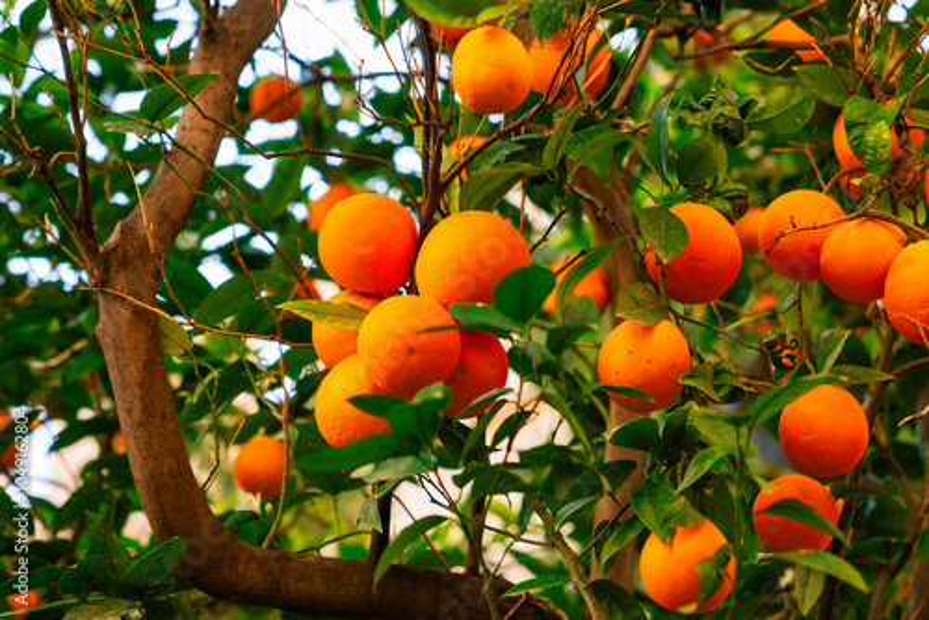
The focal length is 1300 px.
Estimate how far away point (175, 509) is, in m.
1.02
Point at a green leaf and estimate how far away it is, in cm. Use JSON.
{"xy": [825, 567], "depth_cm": 82.2}
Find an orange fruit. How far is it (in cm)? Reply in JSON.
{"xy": [469, 257], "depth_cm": 88.4}
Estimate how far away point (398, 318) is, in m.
0.86
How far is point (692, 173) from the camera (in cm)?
101.7
